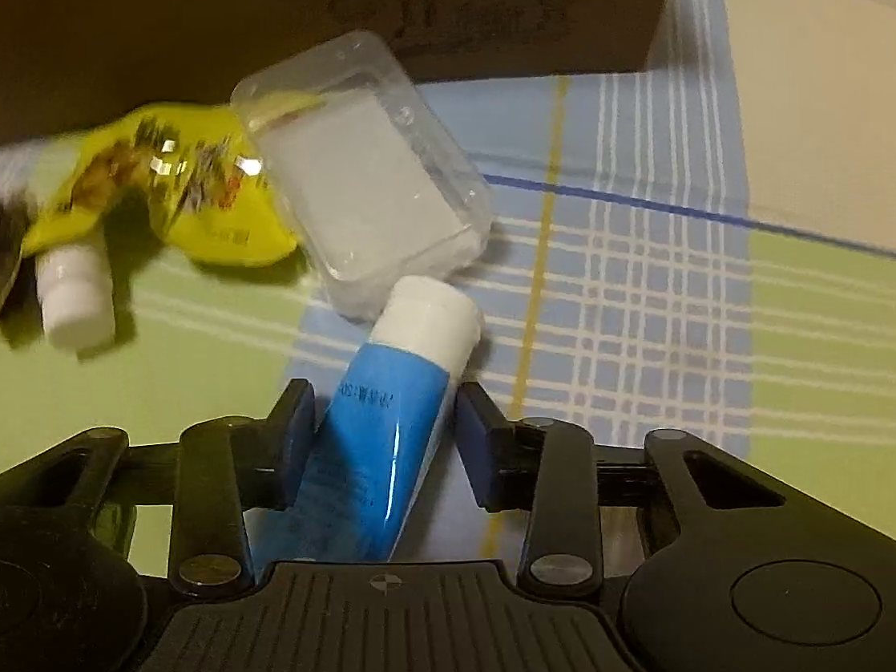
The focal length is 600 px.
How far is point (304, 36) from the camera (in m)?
0.20
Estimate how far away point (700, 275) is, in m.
0.18
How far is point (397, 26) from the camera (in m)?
0.20
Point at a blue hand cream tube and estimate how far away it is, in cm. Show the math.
Location: (388, 413)
Endpoints: (327, 410), (425, 470)
Apparent size = √((425 - 327)² + (470 - 410)²) = 115 px
Real size ≈ 2.6 cm
Distance = focal length · real size / apparent size = 600 · 2.6 / 115 = 13.6 cm
